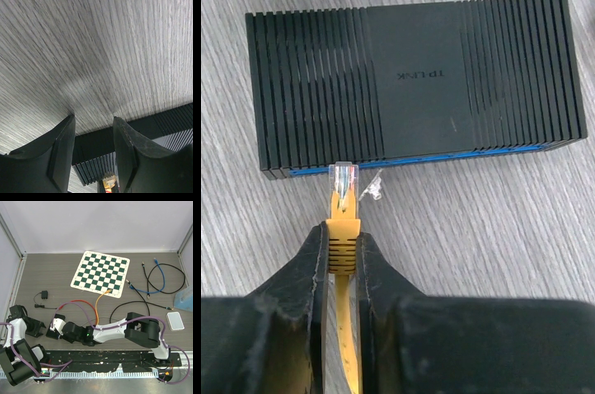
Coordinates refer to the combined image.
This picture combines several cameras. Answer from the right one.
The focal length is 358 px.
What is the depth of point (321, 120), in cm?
14.4
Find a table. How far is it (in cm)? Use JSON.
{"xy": [495, 247], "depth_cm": 17.3}
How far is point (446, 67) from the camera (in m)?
0.149
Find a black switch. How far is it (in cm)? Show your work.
Position in the image: (412, 82)
Edge pixels: (253, 97), (576, 64)
Span in the image = sqrt((576 - 253)^2 + (97 - 64)^2) = 325 px
Real span ≈ 13.7 cm
Depth = focal length * real span / span in the image = 358 * 13.7 / 325 = 15.1 cm
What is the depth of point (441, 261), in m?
0.171
